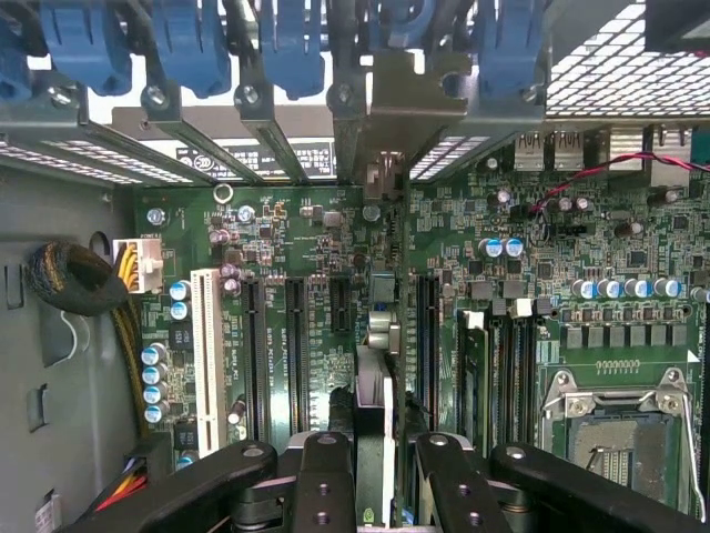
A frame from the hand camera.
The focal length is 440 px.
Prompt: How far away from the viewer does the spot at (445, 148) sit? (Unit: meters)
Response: 0.124 m

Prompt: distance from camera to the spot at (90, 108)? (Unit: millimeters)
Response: 95 mm

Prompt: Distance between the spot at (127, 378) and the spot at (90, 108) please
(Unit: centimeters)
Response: 14.6 cm

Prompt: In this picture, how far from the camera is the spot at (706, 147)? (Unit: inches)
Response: 7.9 in

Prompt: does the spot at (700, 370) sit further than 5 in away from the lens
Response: yes

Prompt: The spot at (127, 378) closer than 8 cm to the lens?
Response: no

